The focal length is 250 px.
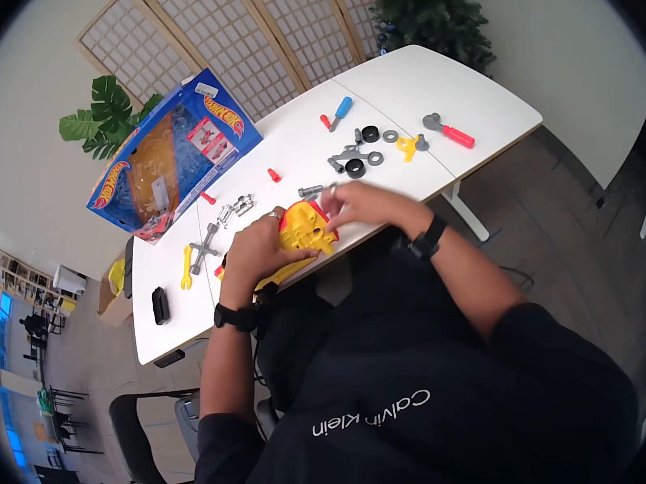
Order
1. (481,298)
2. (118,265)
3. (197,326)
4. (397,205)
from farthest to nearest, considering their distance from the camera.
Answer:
(118,265) → (197,326) → (397,205) → (481,298)

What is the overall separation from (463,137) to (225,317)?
571mm

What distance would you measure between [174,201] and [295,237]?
585 millimetres

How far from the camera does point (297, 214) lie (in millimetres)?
396

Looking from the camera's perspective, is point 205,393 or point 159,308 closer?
point 205,393

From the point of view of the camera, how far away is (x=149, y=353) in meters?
0.547

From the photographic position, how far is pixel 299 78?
1208 millimetres

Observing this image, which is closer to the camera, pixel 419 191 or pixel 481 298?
pixel 481 298

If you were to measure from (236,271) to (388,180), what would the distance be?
350 millimetres

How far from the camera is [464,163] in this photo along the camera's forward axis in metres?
0.473

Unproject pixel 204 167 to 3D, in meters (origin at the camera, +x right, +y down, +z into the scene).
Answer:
(-0.391, -0.248, 0.732)

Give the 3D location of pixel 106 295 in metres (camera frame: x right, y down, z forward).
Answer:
(-1.789, 0.435, 1.435)

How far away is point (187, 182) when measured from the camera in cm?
72.2

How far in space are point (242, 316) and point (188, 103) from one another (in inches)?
21.49

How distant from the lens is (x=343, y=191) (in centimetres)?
38.6

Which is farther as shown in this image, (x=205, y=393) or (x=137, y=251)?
(x=137, y=251)

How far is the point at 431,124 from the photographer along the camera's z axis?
49.1 centimetres

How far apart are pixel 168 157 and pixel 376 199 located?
63.2cm

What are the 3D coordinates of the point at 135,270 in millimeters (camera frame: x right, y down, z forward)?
(-689, 102, 720)

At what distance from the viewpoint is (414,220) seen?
0.341m

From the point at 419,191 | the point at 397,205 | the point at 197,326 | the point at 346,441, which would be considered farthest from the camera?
the point at 197,326

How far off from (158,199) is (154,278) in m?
0.249

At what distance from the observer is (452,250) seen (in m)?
0.318
